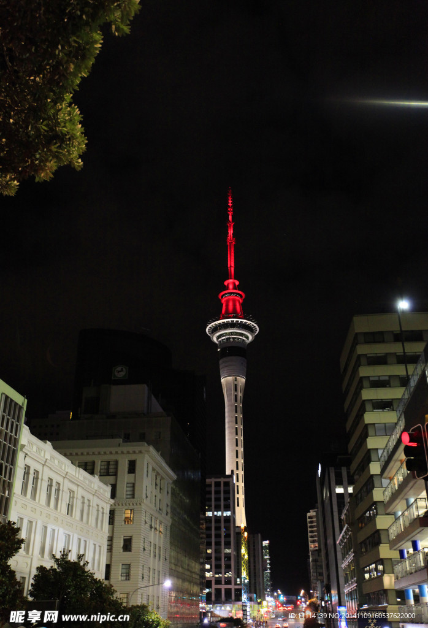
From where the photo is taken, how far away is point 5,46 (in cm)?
1005

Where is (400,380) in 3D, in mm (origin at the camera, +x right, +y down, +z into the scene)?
(23692, 8470, 72062)

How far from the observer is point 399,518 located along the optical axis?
47.6 m

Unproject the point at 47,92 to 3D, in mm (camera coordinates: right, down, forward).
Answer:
(-3171, -4222, 10781)

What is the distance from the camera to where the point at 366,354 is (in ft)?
243

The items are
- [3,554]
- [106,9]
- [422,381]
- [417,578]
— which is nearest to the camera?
[106,9]

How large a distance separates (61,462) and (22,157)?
46057 millimetres

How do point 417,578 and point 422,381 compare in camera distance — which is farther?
point 417,578

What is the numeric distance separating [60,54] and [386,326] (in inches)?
2744

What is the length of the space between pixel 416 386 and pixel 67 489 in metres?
34.0

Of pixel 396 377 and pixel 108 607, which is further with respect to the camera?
pixel 396 377

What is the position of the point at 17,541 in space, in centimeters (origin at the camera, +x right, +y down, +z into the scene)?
(-1014, 1173, 2922)

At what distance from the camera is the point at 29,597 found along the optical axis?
142 feet

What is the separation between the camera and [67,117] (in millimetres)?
11344

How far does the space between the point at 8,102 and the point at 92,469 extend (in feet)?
246

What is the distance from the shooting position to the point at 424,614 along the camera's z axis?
132 ft

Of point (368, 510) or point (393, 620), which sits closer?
point (393, 620)

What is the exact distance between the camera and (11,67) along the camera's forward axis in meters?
10.5

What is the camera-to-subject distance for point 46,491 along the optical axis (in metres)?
49.1

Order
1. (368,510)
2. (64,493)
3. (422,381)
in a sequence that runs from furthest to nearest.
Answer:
(368,510)
(64,493)
(422,381)

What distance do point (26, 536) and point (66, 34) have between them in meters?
43.4

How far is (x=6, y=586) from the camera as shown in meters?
27.2

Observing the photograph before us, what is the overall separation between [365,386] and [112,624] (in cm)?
4454
